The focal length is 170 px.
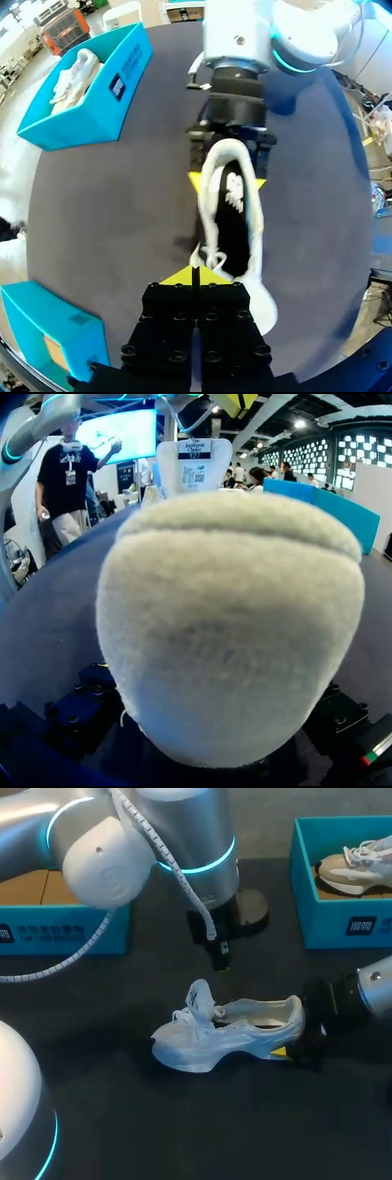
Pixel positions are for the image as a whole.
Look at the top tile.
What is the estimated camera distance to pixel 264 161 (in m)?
0.244

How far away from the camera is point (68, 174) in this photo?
349mm

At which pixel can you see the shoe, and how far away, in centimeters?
(231, 213), 25.0 centimeters

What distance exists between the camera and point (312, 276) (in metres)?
0.257

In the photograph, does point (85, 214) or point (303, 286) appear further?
point (85, 214)

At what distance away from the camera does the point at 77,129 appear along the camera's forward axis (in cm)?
28.3

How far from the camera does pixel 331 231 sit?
0.270m

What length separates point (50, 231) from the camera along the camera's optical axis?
1.061 ft

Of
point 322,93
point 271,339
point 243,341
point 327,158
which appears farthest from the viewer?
point 322,93

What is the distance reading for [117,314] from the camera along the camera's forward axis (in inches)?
10.70

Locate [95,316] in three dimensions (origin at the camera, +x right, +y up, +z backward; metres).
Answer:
(-0.232, -0.273, -0.272)

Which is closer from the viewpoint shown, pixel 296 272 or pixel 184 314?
pixel 184 314

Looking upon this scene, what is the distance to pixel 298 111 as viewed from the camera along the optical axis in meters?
0.327

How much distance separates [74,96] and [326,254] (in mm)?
731

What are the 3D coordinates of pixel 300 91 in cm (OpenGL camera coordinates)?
(27.8, 28.4, -33.8)

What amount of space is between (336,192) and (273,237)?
0.186 m

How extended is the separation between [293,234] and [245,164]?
0.569ft

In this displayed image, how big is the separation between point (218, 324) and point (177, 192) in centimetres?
26.5
